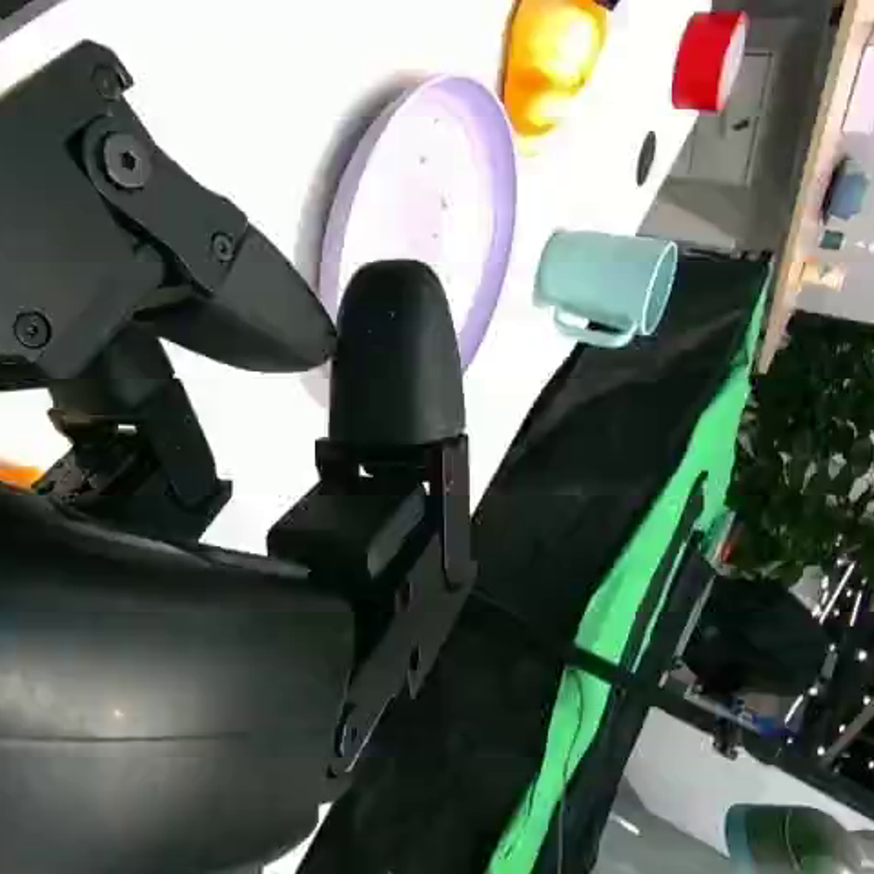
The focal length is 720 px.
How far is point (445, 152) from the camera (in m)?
0.411
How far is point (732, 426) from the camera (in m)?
1.195
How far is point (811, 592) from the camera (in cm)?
397.9
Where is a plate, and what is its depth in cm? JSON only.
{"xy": [421, 203], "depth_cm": 41.0}
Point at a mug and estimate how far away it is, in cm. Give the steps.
Location: (603, 290)
Edges: (536, 279), (668, 298)
Apparent span = √((668 - 536)² + (298 - 279)²) = 133 px
Physical span ≈ 11.5 cm
Depth = focal length × physical span / apparent span = 720 × 11.5 / 133 = 62.3 cm
